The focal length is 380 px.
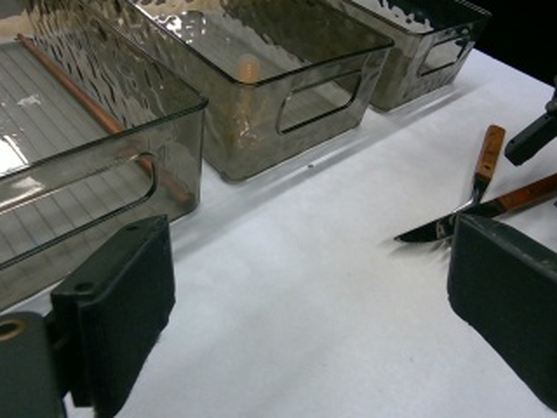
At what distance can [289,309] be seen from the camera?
0.667 feet

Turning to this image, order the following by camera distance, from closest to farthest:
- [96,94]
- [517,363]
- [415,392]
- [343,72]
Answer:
[517,363] < [415,392] < [343,72] < [96,94]

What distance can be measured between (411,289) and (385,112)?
200mm

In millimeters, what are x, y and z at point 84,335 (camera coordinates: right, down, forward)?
(-32, 21, 63)

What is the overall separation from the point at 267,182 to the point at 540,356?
0.211m

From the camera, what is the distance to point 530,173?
1.102 feet

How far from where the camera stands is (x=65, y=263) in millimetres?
184

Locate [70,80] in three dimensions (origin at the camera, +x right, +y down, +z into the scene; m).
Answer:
(-0.161, -0.099, 0.293)

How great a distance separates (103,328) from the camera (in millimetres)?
64

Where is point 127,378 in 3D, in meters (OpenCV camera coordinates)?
(-0.029, 0.033, 0.073)

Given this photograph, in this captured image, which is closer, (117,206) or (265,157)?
(117,206)

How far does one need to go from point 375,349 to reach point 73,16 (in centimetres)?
29.0

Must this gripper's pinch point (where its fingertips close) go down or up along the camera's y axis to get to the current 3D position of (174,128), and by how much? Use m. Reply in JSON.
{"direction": "up", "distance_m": 0.046}

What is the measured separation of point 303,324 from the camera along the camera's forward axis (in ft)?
0.651

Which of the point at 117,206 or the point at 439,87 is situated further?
the point at 439,87

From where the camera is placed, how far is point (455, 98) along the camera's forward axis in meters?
0.412

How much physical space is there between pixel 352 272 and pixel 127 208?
0.132m

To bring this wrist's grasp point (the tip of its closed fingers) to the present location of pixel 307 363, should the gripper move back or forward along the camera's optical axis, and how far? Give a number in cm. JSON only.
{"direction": "forward", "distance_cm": 7.1}

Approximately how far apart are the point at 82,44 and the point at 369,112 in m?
0.246

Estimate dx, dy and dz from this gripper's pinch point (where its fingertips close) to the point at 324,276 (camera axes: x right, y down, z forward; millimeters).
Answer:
(17, 32, 109)

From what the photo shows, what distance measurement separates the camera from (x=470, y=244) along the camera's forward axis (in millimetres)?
88

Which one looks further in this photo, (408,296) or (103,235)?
(408,296)

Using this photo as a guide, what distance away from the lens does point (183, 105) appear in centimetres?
20.4

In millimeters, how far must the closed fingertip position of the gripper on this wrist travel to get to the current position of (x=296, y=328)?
100

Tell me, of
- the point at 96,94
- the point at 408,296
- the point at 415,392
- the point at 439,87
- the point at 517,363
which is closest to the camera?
the point at 517,363

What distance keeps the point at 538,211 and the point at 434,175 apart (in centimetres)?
8.7

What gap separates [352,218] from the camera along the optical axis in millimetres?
259
